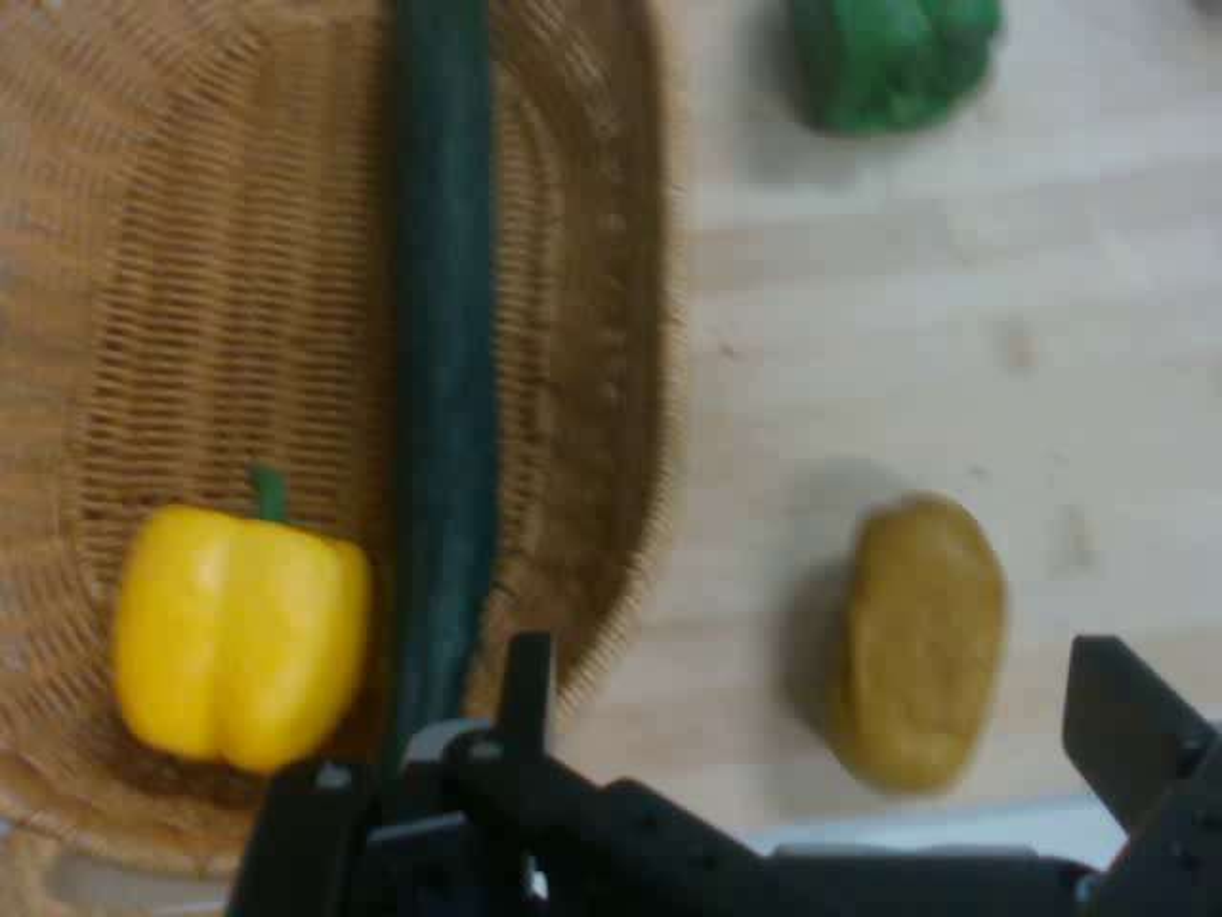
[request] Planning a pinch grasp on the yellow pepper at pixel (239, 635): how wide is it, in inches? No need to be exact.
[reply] Something like 3 in.
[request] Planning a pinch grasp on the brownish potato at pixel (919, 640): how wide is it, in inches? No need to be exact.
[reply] Something like 2 in.
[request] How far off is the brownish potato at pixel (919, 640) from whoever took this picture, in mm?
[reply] Estimated at 349 mm.
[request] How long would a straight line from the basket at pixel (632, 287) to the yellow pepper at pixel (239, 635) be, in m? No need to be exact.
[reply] I get 0.17 m.
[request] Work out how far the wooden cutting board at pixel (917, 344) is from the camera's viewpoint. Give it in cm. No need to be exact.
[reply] Its depth is about 42 cm.
